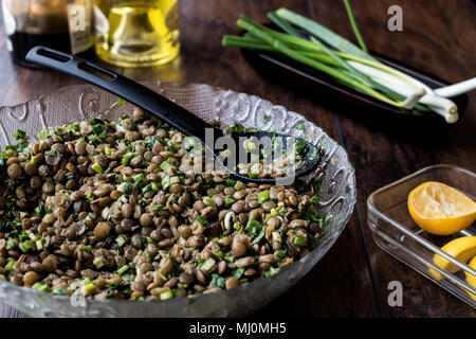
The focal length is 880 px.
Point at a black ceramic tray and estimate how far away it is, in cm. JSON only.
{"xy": [347, 95], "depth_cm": 95.8}
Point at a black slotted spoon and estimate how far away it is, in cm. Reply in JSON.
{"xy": [166, 109], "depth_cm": 82.9}
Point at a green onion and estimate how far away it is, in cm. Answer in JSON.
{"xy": [345, 61], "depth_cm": 98.1}
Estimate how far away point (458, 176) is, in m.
0.863
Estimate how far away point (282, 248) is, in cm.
71.6
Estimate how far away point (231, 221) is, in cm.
74.4
